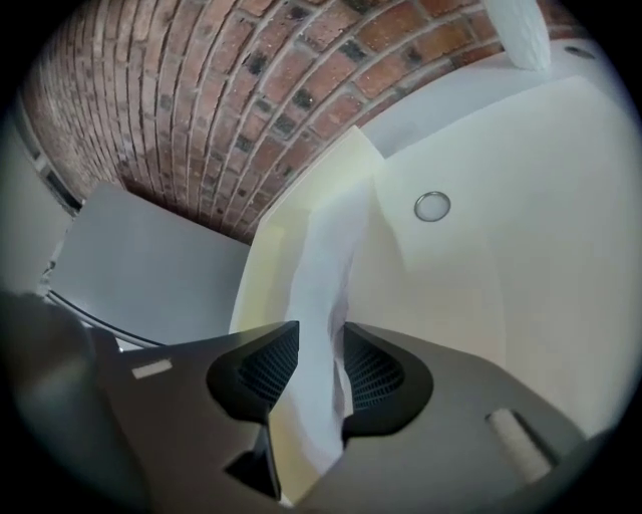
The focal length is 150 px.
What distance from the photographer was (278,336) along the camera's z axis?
0.08 metres

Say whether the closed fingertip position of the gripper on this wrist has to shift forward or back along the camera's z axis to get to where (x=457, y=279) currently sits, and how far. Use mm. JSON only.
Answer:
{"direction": "back", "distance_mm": 32}

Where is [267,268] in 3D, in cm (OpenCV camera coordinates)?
(-8.9, 2.6, 24.6)

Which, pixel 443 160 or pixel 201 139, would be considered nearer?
pixel 443 160

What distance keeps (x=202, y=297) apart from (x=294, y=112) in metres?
0.66

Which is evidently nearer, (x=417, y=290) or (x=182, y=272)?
(x=417, y=290)

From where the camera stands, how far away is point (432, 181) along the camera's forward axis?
0.11m

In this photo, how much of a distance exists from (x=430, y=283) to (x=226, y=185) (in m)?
0.56

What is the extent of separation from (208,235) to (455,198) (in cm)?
74.9

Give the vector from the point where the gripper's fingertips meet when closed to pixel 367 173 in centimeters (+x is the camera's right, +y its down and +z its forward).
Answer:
(6.4, -14.9, 5.9)

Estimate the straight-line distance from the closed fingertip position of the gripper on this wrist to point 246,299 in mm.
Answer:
160

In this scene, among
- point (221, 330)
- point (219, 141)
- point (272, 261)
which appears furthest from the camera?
point (221, 330)

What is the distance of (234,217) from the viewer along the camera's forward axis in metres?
0.59

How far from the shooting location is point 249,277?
0.769 ft

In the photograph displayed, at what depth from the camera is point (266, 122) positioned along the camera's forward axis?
0.25 m

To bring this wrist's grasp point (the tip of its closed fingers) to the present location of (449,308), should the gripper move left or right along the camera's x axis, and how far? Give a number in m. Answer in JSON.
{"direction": "right", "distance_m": 0.086}

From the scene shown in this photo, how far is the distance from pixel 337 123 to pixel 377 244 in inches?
10.81

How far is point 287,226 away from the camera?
26.0 centimetres

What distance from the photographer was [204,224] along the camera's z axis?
2.206 feet

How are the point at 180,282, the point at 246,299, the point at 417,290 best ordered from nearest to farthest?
the point at 417,290
the point at 246,299
the point at 180,282

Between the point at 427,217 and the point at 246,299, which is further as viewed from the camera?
the point at 246,299

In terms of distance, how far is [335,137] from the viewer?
0.27 metres

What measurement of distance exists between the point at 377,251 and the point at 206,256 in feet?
2.17

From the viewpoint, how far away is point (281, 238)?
0.27 m

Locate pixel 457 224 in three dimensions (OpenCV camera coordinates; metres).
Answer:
(0.095, -0.020, 0.083)

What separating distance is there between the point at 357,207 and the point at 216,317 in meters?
0.64

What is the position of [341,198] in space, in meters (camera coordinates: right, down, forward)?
(0.028, -0.073, 0.193)
